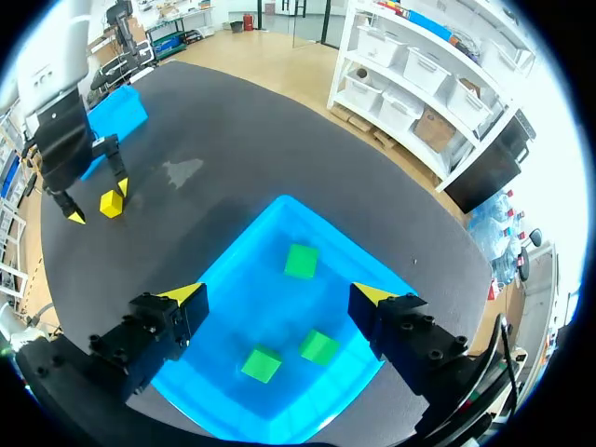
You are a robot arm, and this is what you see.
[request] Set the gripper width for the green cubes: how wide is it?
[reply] The span of the green cubes from edge to edge is 30 mm.
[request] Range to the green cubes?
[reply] The depth at the green cubes is 196 mm.
